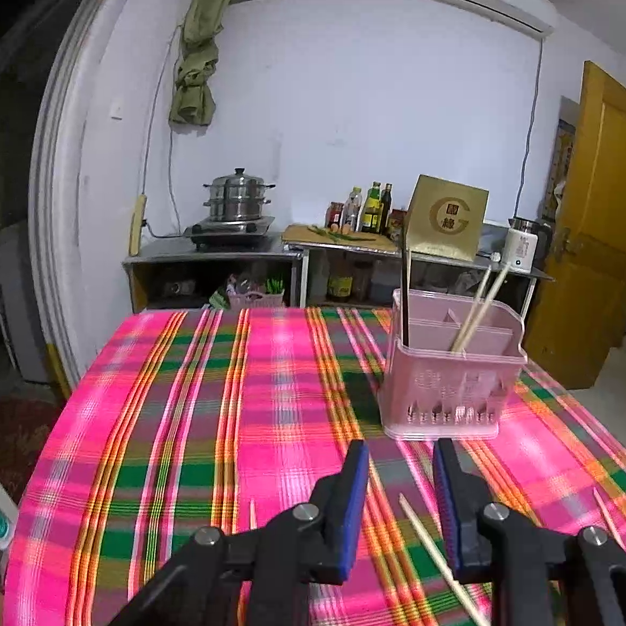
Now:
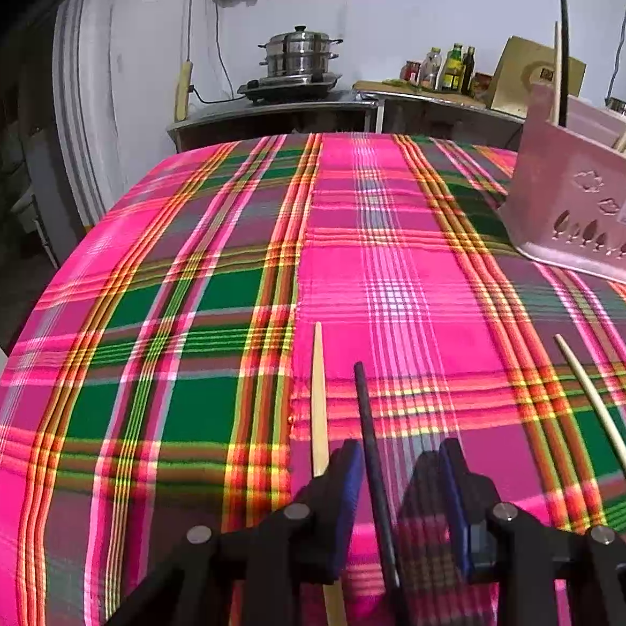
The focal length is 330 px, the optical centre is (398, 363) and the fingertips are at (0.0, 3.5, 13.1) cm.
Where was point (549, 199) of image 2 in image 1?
[401, 396]
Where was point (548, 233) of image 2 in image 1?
[404, 418]
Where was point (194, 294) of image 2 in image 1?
[173, 475]
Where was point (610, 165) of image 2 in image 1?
[443, 363]
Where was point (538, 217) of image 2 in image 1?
[397, 408]
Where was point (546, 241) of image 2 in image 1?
[405, 423]
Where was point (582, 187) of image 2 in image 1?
[423, 384]
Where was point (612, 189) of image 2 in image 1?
[448, 379]
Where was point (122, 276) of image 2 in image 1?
[115, 448]
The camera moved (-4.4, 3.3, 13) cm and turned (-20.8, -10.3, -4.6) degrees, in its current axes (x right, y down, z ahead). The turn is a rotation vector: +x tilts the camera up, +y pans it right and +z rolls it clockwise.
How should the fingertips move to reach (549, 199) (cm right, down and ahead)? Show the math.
Match in image 1: (401, 396)
Lens distortion: too large to triangulate
Depth ≈ 20.2 cm
Right of the camera ≈ 11.1 cm
Down from the camera ≈ -12.0 cm
Offset = (right, down, depth) - fingertips = (11.1, -12.0, 20.2) - (0.0, 3.5, 13.1) = (11.1, -15.5, 7.1) cm
Would closing now pinch that exact spot? no
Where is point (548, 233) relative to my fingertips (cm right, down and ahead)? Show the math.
Match in image 1: (404, 418)
Lens distortion: too large to triangulate
Depth ≈ 22.2 cm
Right of the camera ≈ 11.6 cm
Down from the camera ≈ -10.1 cm
Offset = (right, down, depth) - fingertips = (11.6, -10.1, 22.2) - (0.0, 3.5, 13.1) = (11.6, -13.6, 9.1) cm
Would closing now pinch that exact spot? no
